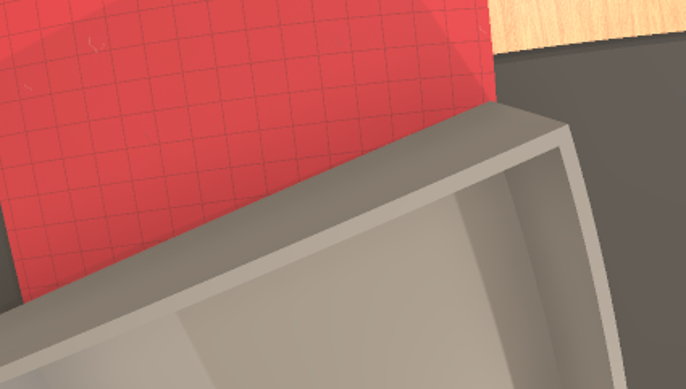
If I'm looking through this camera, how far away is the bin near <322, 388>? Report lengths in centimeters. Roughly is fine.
It's about 29 centimeters away.

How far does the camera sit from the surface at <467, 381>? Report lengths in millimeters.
Depth: 305 millimeters.

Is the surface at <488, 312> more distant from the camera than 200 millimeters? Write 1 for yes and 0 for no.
1

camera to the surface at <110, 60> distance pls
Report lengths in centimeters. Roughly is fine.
About 25 centimeters.

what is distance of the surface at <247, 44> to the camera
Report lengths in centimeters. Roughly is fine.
I'd say 26 centimeters.

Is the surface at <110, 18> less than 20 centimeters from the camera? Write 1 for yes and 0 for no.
0

